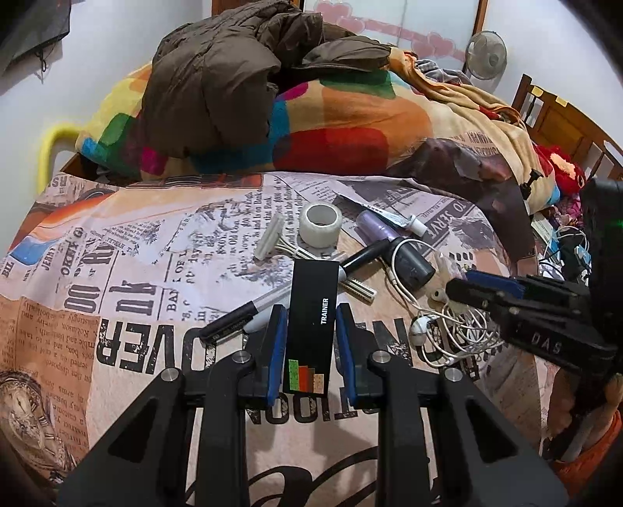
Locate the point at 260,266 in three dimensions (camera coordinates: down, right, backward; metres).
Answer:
(0.012, -0.043, -0.195)

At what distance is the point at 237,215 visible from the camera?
0.749ft

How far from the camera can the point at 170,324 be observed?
15.6 cm

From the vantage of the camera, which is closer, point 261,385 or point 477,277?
point 261,385

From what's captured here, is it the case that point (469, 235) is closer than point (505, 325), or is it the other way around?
point (505, 325)

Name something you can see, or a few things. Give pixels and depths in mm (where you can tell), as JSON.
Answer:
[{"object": "colourful blanket", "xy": [351, 121], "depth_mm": 322}, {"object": "flat black card marked TRAINER", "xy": [312, 324], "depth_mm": 116}, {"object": "brown jacket", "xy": [218, 78], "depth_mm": 186}, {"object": "red plush toy", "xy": [565, 172]}]

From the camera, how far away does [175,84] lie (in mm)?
187

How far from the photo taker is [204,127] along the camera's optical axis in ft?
0.752

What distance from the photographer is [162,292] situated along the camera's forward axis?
0.564 ft

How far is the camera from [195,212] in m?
0.228

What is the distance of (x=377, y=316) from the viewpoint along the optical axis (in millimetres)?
176

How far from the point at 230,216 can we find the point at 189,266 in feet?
0.219

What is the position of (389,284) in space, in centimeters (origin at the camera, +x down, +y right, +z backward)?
(2.8, 6.6, -19.5)

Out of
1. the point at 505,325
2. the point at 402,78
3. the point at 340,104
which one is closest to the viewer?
the point at 505,325

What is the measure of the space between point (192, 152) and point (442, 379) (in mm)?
333

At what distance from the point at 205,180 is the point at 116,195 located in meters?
0.141

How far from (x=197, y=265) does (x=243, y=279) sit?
4.5 cm

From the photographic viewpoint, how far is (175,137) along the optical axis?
0.236 m
